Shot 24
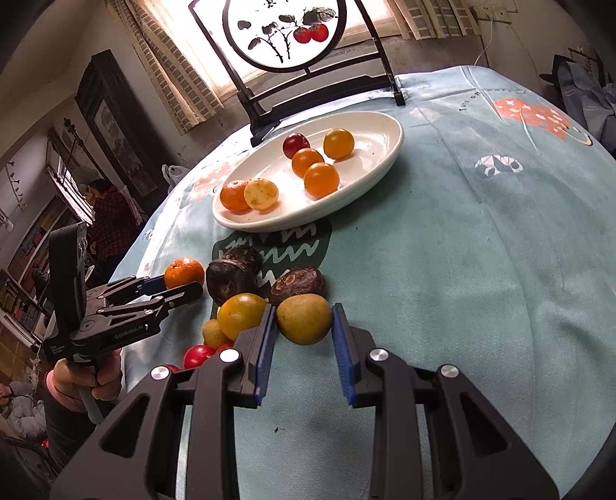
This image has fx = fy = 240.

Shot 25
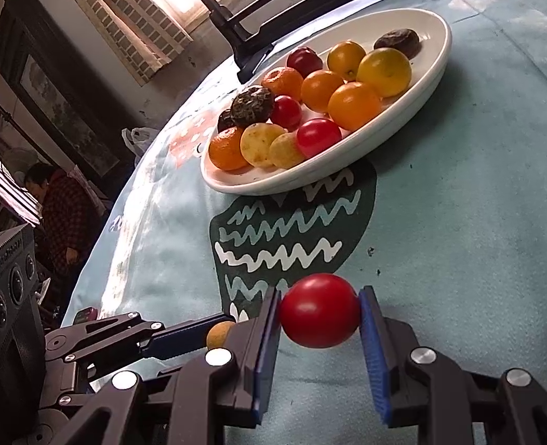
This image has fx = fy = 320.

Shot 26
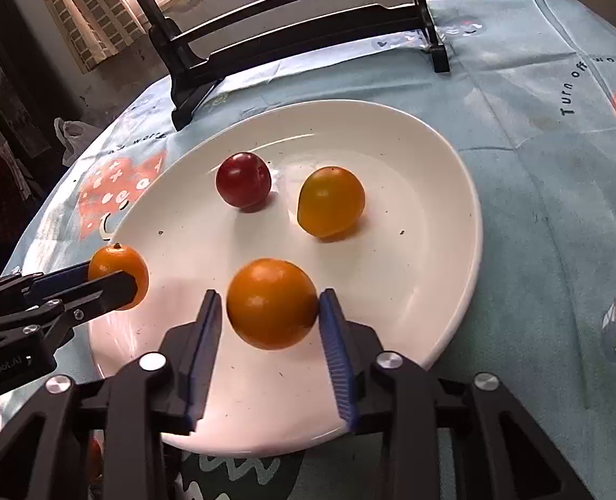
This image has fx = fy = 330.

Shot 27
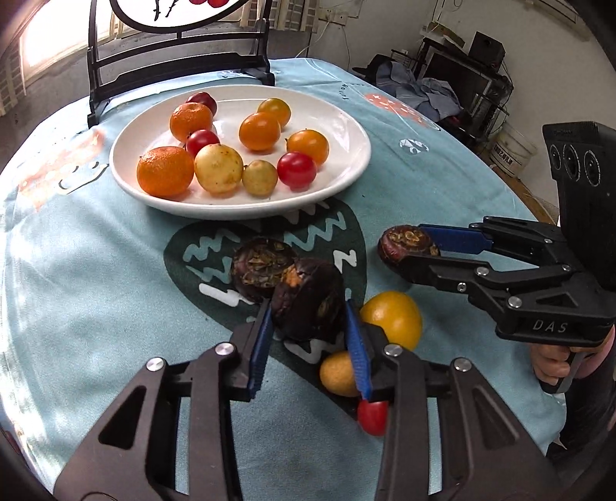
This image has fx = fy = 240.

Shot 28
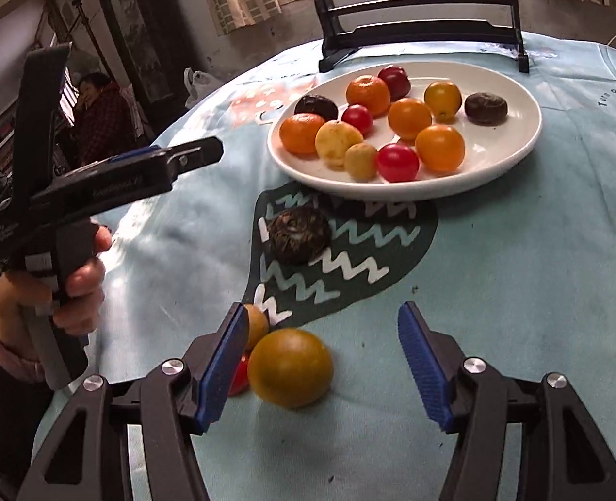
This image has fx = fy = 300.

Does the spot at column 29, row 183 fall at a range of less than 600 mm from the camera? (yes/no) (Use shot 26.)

no

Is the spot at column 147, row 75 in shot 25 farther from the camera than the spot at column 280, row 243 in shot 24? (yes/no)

yes

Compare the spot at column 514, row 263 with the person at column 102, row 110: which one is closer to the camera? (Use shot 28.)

the spot at column 514, row 263

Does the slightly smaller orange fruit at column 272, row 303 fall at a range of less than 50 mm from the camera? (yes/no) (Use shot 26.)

no

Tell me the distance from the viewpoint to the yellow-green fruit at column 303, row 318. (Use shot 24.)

approx. 108 mm

